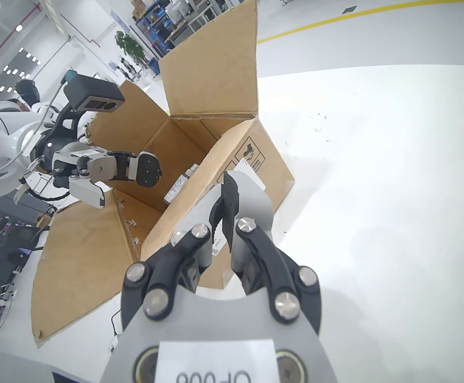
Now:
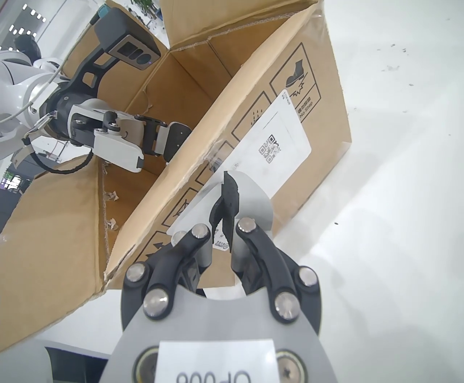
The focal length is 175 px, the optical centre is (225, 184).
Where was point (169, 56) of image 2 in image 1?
[170, 121]
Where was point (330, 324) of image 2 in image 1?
hidden
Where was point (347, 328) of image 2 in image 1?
hidden
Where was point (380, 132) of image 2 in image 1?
[308, 172]
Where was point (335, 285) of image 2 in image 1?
hidden
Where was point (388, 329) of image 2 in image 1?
hidden
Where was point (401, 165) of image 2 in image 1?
[320, 192]
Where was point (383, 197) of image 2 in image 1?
[311, 212]
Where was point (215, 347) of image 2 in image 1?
on the gripper
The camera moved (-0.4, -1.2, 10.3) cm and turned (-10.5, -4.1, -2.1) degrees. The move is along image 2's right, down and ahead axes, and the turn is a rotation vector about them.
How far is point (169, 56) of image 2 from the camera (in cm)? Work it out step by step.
Same point in image 1: (170, 121)
Lens distortion: too large to triangulate
Depth by eye ≈ 31.0 cm
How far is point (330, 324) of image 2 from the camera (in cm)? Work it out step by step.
Same point in image 1: hidden, so can't triangulate
Depth by eye ≈ 15.3 cm
